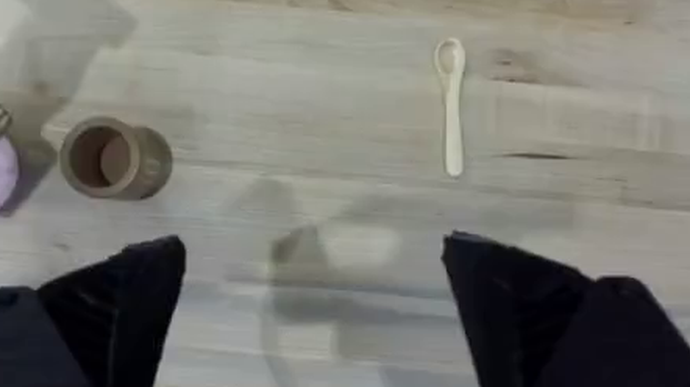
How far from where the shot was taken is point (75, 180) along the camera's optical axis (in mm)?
392

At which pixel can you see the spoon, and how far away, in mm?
(451,103), 468 mm

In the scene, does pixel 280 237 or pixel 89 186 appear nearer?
pixel 89 186

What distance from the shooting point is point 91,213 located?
1.472 feet

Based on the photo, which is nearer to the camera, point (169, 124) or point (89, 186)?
point (89, 186)

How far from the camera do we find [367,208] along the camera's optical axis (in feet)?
1.52

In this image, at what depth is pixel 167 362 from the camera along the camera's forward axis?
17.56 inches

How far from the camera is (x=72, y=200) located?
448mm

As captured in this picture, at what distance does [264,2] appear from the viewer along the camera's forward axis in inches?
18.35

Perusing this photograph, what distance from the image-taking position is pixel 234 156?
0.46 meters

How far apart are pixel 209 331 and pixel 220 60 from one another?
0.722ft

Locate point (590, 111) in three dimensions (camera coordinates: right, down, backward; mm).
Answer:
(198, -66, -477)

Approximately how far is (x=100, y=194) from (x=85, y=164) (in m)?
0.03

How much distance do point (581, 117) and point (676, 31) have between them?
106 mm

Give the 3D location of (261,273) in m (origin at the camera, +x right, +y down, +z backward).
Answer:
(-0.067, 0.065, -0.454)

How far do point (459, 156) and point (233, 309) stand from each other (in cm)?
21.9

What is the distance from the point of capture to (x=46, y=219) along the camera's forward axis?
446 millimetres
